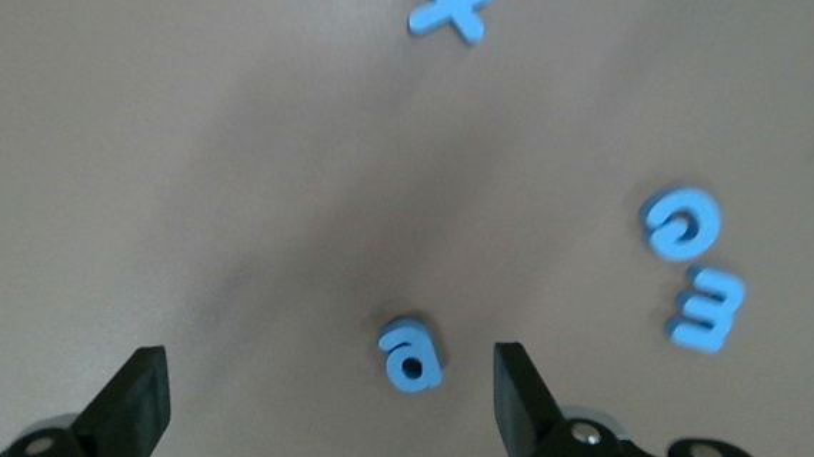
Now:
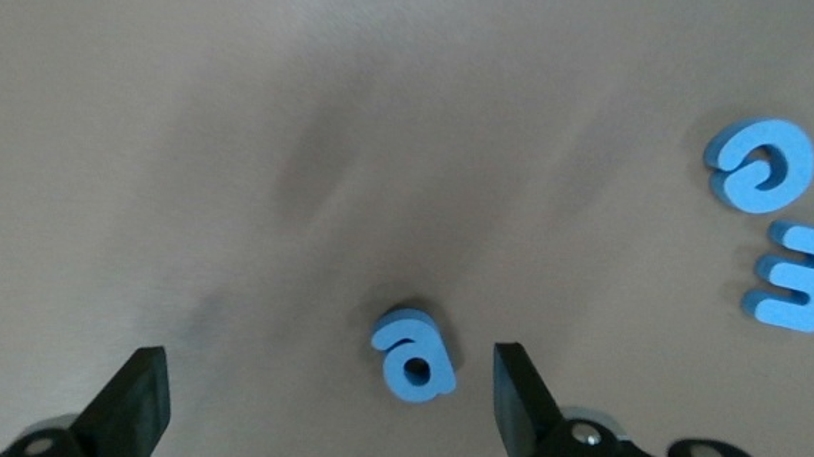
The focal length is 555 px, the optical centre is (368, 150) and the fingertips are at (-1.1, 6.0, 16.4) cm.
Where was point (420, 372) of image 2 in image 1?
[415, 369]
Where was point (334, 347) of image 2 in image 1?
[349, 346]
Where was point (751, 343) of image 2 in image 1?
[670, 359]
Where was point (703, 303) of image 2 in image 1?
[634, 326]
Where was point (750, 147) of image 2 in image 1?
[672, 209]
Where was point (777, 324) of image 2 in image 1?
[689, 345]
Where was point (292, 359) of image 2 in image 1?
[315, 352]
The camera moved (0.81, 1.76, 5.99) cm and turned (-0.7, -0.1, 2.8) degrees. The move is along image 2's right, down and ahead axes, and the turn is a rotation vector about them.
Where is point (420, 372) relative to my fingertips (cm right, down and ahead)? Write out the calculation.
Same point in image 1: (415, 369)
Lens distortion: small
Without the rotation = (415, 369) rotated by (0.7, 0.1, -2.8) degrees = (426, 359)
Parallax in y = 359 - 372 = -13 px
Pixels from centre = 359 - 150 = 209 px
Depth = (focal length · move down - pixels from centre · move ahead) / parallax = (555 · 1.76 - 209 · 5.99) / (-13) = (976.8 - 1251.91) / (-13) = -275.11 / (-13) = 21.2 cm
Right of the camera = (x - centre x) · depth / focal length = (420 - 368) · 21.2 / 555 = 2.0 cm
Down from the camera = (y - centre y) · depth / focal length = (372 - 150) · 21.2 / 555 = 8.5 cm
From the fingertips = (right, down, depth) - fingertips = (2.0, 8.5, 21.2) - (-1.1, 6.0, 16.4) = (3.1, 2.5, 4.8) cm
If I closed now, would that point be between the fingertips? no
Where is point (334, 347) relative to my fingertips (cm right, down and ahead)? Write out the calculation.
Same point in image 1: (349, 346)
Lens distortion: small
Without the rotation = (349, 346) rotated by (0.7, 0.1, -2.8) degrees = (359, 339)
Parallax in x = 359 - 334 = 25 px
Pixels from centre = 359 - 368 = -9 px
Depth = (focal length · move right - pixels from centre · move ahead) / parallax = (555 · 0.81 - (-9) · 5.99) / 25 = (449.55 - (-53.91)) / 25 = 503.46 / 25 = 20.1 cm
Right of the camera = (x - centre x) · depth / focal length = (334 - 368) · 20.1 / 555 = -1.2 cm
Down from the camera = (y - centre y) · depth / focal length = (347 - 150) · 20.1 / 555 = 7.1 cm
From the fingertips = (right, down, depth) - fingertips = (-1.2, 7.1, 20.1) - (-1.1, 6.0, 16.4) = (-0.1, 1.1, 3.7) cm
If I closed now, would that point be between the fingertips? no
